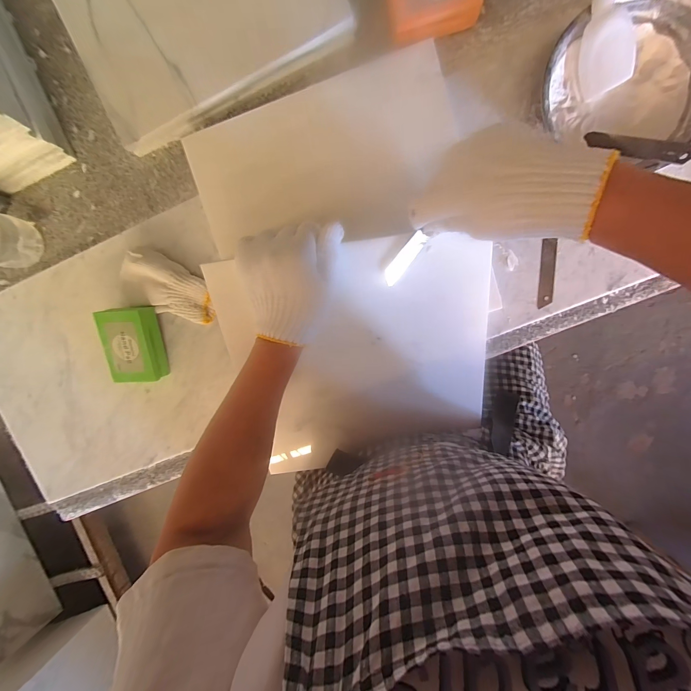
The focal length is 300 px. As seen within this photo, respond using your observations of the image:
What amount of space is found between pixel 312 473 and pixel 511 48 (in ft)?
1.925

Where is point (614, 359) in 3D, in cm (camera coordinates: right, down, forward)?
(101.3, 5.3, 113.3)

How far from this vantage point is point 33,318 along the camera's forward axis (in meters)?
0.406

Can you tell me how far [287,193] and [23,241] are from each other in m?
0.342

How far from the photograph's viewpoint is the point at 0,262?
38.5 cm

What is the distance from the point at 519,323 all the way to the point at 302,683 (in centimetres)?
38.1

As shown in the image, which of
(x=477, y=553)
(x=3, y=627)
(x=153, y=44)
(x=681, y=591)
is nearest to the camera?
(x=681, y=591)

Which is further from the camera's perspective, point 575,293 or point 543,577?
point 575,293

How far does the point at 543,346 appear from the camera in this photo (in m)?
1.124

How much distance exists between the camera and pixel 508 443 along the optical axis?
39.6 centimetres

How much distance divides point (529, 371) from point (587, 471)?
0.987m

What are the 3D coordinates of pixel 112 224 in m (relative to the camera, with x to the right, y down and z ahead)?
(-0.307, -0.159, 0.398)

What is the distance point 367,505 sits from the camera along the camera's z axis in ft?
0.777

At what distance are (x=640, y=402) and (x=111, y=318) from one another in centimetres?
158.0

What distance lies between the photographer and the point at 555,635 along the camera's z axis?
13.5cm

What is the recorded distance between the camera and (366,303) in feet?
1.071

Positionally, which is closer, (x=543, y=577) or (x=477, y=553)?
(x=543, y=577)

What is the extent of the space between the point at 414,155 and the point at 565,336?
108.3cm

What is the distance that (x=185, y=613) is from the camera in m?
0.207

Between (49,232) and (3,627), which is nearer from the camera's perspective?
(49,232)

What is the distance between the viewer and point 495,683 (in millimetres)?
146

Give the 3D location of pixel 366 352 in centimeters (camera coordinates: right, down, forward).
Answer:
(2.6, 0.9, 36.3)

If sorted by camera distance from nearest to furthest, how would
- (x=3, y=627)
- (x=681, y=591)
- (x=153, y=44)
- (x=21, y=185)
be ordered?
1. (x=681, y=591)
2. (x=153, y=44)
3. (x=21, y=185)
4. (x=3, y=627)
